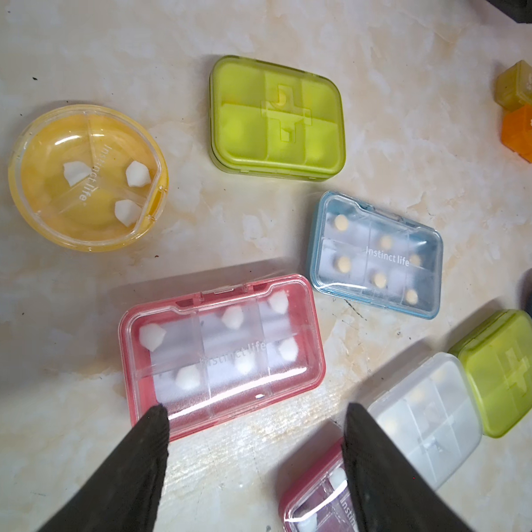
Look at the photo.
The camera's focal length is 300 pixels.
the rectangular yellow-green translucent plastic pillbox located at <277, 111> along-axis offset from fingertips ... 16 cm
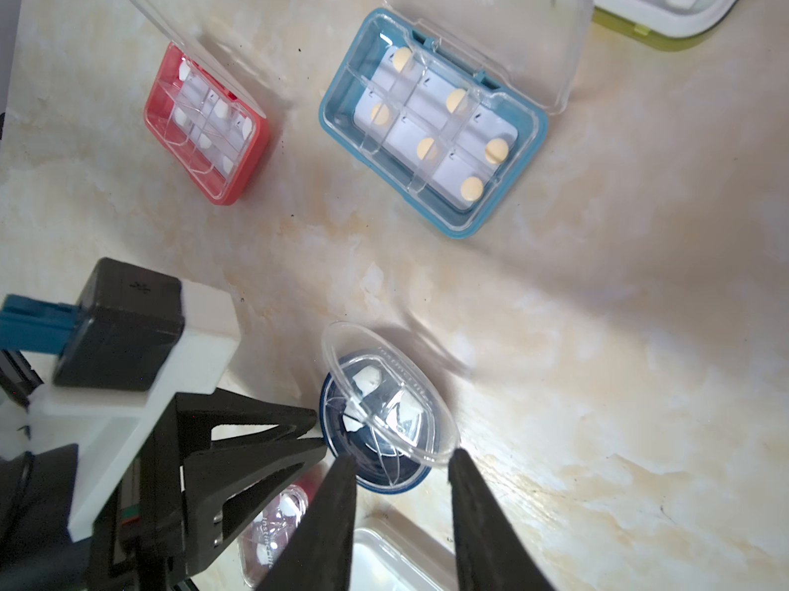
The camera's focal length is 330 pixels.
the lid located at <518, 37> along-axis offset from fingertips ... 14 cm
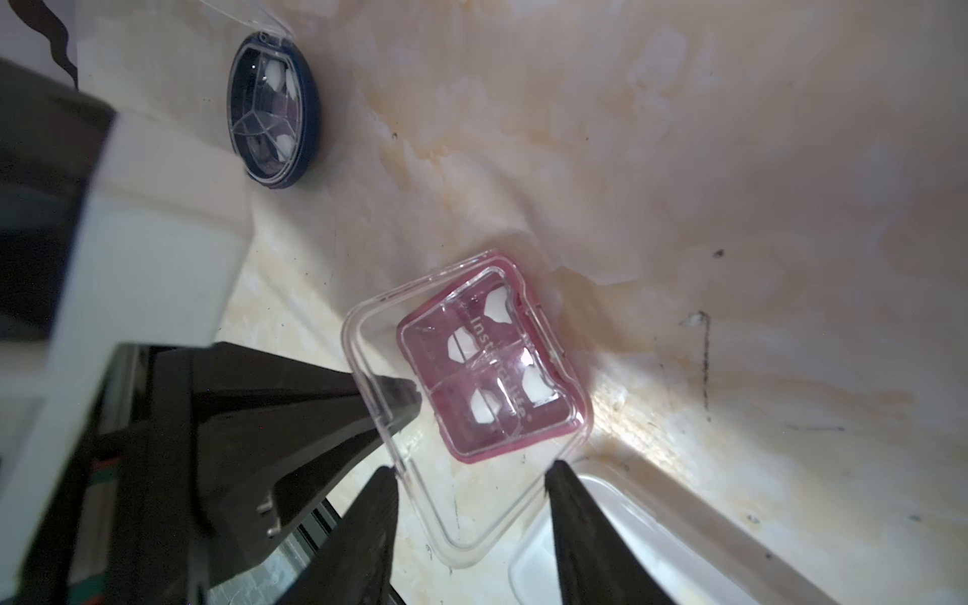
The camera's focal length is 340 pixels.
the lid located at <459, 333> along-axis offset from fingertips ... 6 cm
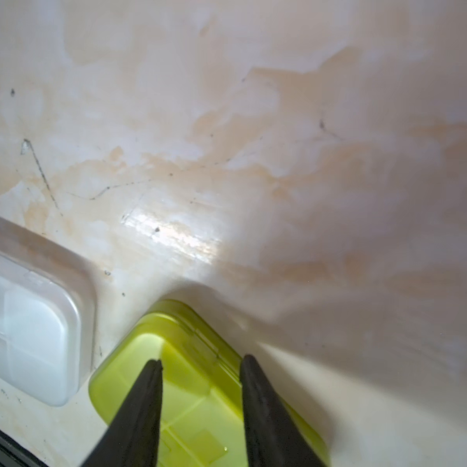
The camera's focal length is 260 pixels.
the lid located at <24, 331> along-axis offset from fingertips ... 3 cm
